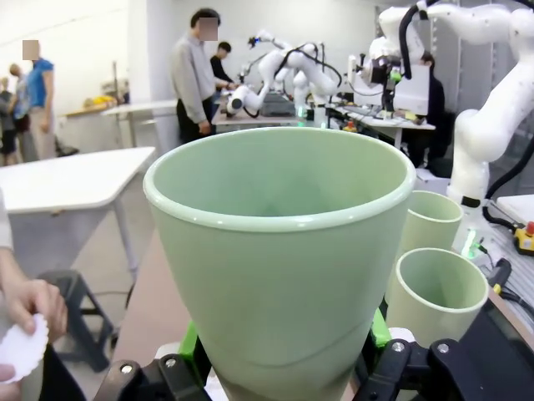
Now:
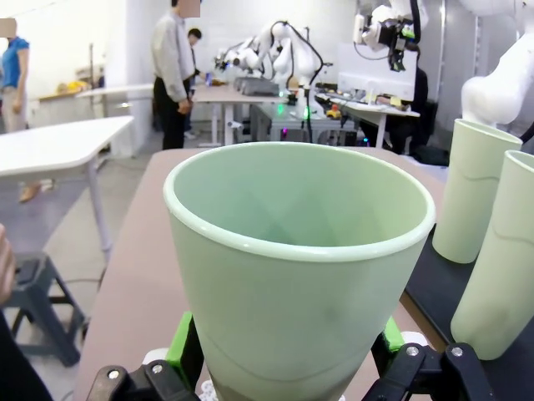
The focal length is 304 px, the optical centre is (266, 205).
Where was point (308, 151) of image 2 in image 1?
moved
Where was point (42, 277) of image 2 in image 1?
[74, 293]
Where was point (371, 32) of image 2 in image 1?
[365, 71]
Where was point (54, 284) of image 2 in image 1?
[85, 298]
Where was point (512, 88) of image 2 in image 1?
[498, 126]
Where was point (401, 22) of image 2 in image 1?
[391, 63]
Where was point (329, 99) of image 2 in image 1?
[346, 114]
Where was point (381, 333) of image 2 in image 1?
on the gripper
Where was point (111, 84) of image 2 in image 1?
[136, 101]
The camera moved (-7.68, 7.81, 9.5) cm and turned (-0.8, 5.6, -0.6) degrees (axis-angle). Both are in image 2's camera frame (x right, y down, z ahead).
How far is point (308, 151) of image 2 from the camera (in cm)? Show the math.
Same point in image 1: it moved, so can't triangulate
Depth: about 11.8 cm
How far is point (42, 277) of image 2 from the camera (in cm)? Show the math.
Same point in image 1: (74, 293)
Lens distortion: too large to triangulate
Depth: about 87.5 cm
